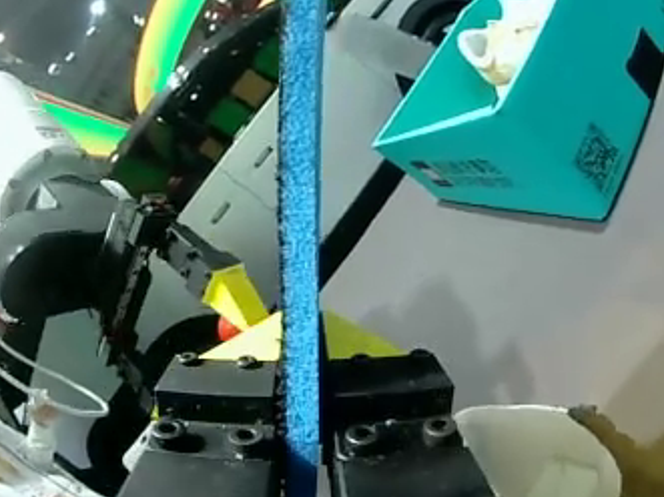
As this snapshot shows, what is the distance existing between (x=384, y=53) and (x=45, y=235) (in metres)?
0.70

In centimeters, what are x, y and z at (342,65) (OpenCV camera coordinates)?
(7.3, -111.8, 243.4)

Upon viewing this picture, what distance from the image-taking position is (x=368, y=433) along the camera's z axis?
0.08 m

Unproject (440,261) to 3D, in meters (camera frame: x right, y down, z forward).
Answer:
(0.139, 0.020, 0.538)

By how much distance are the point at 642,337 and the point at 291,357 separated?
250mm

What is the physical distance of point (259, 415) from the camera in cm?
8.2

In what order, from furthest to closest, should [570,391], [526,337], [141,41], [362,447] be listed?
1. [141,41]
2. [526,337]
3. [570,391]
4. [362,447]

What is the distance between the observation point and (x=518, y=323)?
0.34 meters

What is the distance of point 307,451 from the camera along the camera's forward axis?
80 mm

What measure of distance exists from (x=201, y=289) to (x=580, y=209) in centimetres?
29.8

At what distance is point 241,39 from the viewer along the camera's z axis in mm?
2375

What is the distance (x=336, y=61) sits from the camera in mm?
2423

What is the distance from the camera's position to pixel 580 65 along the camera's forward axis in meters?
0.27

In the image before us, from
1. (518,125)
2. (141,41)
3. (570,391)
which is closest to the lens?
(570,391)

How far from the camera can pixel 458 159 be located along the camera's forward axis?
41.4 centimetres

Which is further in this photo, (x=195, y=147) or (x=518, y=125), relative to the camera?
(x=195, y=147)

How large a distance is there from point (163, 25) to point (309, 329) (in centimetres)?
689.7

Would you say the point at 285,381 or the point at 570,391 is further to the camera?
the point at 570,391

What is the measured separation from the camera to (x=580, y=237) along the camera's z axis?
1.062 ft

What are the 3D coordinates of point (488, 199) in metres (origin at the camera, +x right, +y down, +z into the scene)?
(0.181, -0.051, 0.467)

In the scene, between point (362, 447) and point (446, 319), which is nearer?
point (362, 447)

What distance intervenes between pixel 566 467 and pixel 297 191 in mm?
156

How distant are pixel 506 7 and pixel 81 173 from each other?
52.1 centimetres
